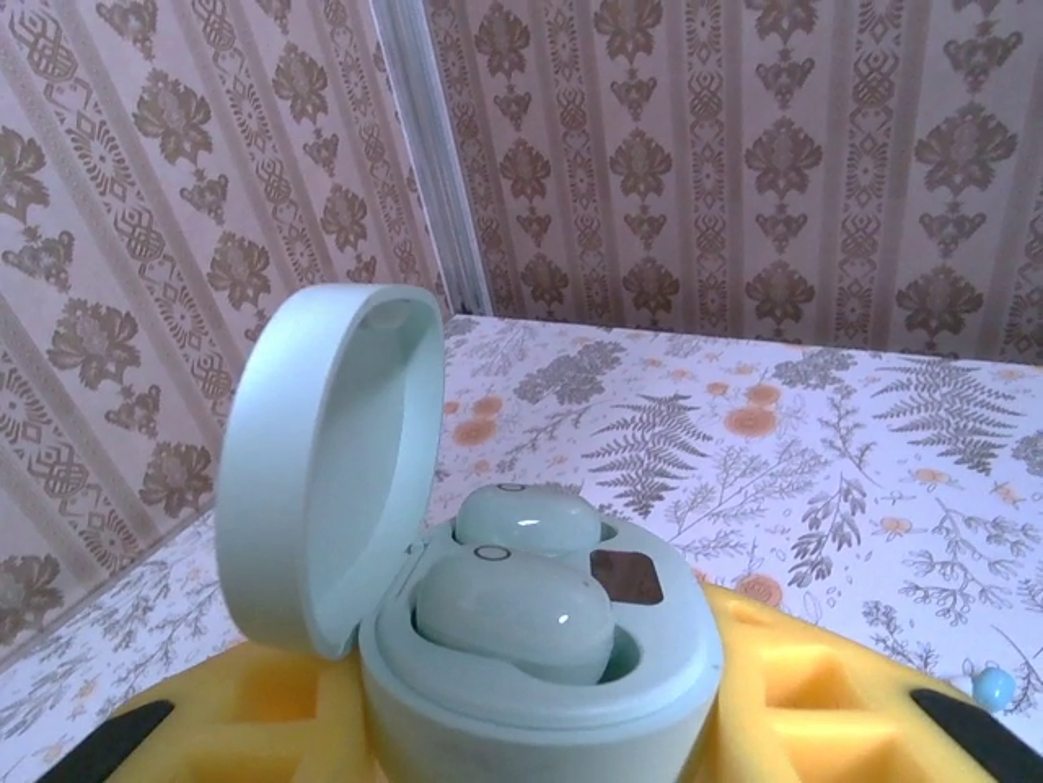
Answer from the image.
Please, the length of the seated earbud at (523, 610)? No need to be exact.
0.02 m.
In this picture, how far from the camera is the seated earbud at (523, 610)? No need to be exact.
0.06 m.
